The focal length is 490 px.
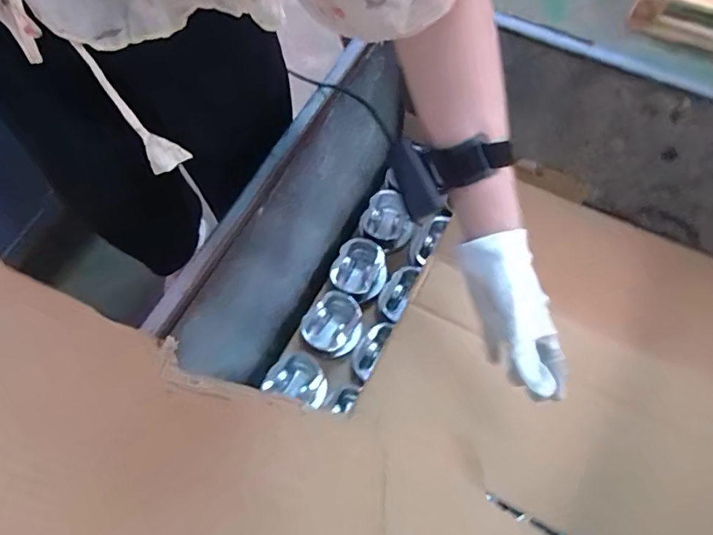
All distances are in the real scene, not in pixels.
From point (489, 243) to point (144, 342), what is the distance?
29.7 centimetres

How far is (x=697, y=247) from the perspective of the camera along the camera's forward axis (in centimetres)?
74.2

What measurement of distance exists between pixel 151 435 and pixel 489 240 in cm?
30.6

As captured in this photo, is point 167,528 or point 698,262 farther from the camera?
point 698,262

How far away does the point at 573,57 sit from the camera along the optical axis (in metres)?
0.628

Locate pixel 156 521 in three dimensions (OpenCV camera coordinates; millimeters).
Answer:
(-130, 165, 317)

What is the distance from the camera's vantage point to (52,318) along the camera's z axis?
1.192ft

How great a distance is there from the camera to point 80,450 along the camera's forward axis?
1.049ft

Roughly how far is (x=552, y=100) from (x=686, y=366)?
42.1cm

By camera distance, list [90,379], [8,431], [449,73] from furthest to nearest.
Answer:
1. [449,73]
2. [90,379]
3. [8,431]

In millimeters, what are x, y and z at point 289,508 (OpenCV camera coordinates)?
(-49, 175, 353)

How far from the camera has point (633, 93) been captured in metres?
0.624

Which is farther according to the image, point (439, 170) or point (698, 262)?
point (698, 262)

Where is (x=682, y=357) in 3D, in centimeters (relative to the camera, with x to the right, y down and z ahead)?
(46.5, 12.8, 68.9)

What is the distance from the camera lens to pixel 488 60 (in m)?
0.387

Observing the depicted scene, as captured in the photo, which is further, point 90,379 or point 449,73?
point 449,73

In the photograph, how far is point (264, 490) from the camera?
35.5 centimetres

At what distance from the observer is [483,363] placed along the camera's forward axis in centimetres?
71.0

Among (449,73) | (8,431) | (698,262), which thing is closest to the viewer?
(8,431)

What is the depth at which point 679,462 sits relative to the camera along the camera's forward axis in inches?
24.91

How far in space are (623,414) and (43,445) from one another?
0.675 m

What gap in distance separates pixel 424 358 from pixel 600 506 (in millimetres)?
290

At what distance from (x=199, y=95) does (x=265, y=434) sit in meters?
0.372
